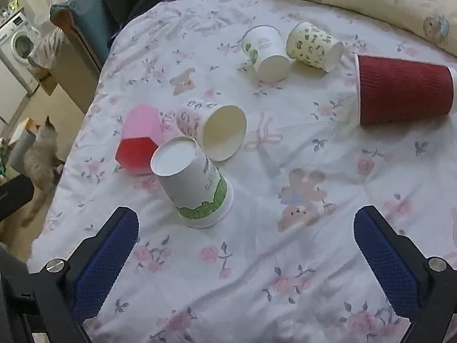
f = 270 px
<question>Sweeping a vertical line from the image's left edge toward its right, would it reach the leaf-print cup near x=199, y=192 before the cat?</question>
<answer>No</answer>
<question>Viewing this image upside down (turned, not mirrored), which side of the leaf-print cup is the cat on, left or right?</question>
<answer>Right</answer>
